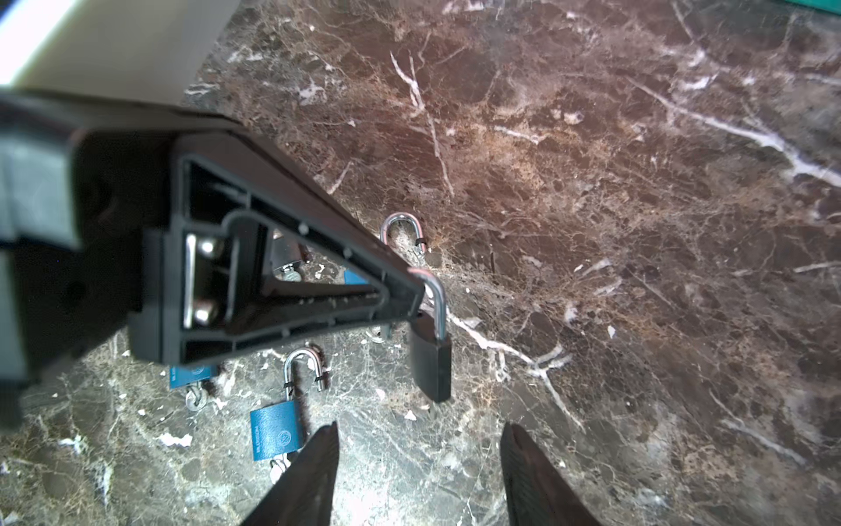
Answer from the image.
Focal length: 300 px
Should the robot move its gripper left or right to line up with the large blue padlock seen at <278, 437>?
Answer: Left
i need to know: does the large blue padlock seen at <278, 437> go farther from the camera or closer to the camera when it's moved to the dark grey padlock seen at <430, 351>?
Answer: Closer
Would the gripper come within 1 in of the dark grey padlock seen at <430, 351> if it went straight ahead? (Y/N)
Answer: Y
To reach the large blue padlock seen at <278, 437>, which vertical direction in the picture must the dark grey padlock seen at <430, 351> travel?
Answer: Down
